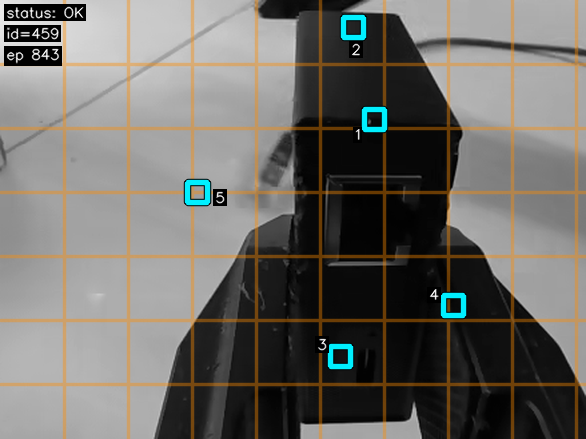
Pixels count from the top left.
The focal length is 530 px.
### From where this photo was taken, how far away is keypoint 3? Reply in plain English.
It's 3.2 in away.

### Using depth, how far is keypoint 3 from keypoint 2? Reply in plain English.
They're about 2.3 in apart.

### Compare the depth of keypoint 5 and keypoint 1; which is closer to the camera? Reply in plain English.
Keypoint 1 is closer to the camera.

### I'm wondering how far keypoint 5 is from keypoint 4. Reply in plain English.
7.4 in or so.

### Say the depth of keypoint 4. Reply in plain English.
I'd estimate 2.8 in.

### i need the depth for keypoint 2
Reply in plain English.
Around 3.8 in.

